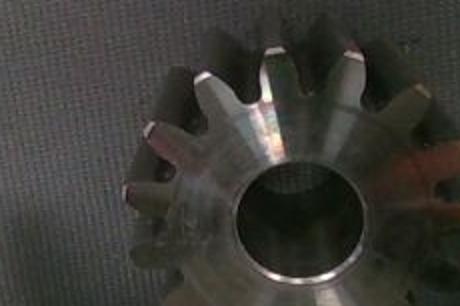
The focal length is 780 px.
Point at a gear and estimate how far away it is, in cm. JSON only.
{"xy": [295, 197], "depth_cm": 9.9}
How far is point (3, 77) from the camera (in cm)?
12.2
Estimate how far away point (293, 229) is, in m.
0.10
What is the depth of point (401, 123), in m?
0.09
